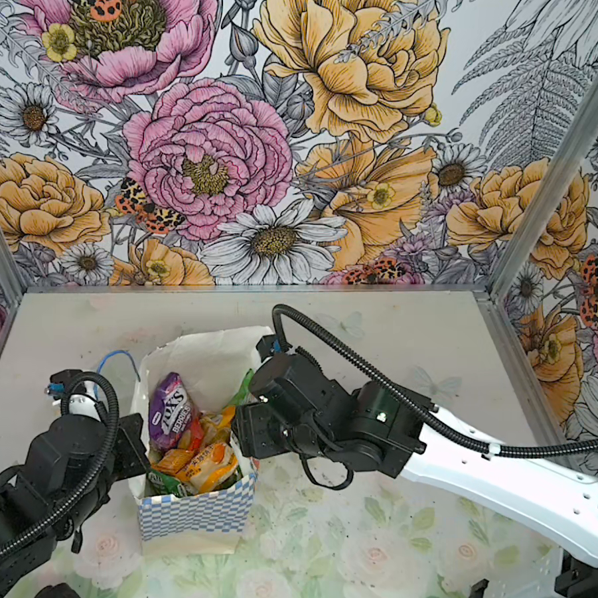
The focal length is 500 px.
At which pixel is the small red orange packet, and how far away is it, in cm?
(196, 435), 82.9 cm
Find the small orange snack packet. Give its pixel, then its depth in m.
(173, 462), 0.799 m
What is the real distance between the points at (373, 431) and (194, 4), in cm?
73.4
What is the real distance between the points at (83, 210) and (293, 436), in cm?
76.2
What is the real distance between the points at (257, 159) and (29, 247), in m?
0.562
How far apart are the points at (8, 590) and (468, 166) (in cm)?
106.2
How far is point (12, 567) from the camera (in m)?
0.437
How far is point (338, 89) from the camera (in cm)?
90.6
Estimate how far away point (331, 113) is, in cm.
94.8
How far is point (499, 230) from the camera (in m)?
1.160
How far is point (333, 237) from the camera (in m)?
1.164
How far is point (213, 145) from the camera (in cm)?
98.2
